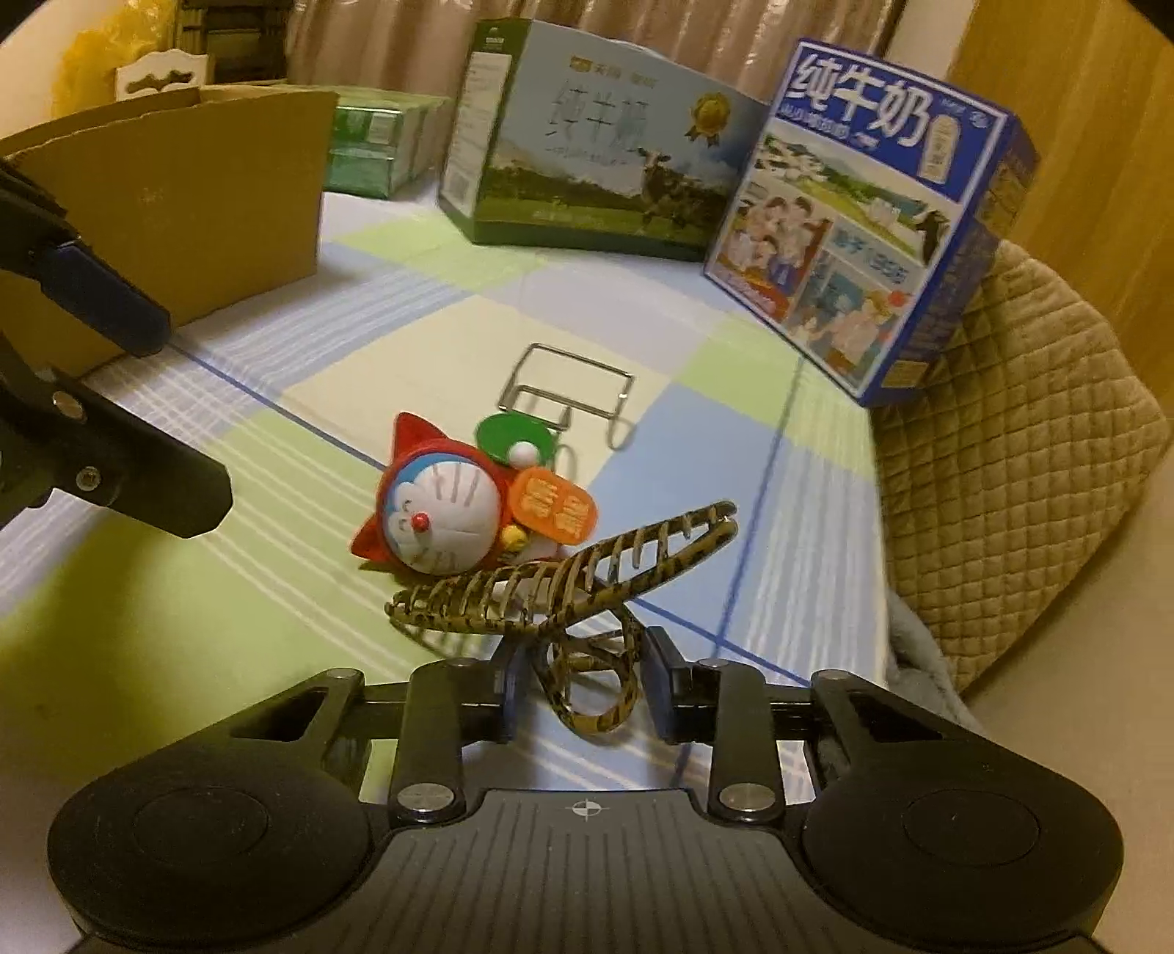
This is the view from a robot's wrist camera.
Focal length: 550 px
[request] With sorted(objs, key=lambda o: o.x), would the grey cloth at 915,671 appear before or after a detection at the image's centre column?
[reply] after
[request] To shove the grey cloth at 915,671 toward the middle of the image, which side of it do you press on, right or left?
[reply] right
